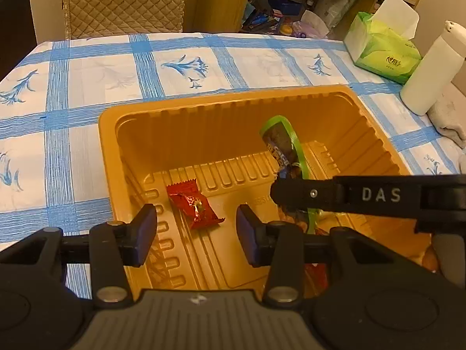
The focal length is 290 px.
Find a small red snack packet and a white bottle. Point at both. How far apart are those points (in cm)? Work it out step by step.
Small red snack packet: pixel (194, 207), depth ≈ 23.6 cm
White bottle: pixel (437, 67), depth ≈ 36.5 cm
Gap across the image ≈ 44.9 cm
Depth gap = 36.5 - 23.6 = 12.9 cm
Distance = √(gap across the image² + depth gap²) = √(44.9² + 12.9²) = 46.7 cm
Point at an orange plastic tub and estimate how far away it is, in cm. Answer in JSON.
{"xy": [111, 142], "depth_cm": 20.8}
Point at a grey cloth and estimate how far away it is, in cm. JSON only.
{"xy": [448, 122], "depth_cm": 39.7}
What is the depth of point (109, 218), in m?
0.236
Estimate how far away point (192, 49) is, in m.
0.405
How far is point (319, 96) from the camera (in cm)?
29.0
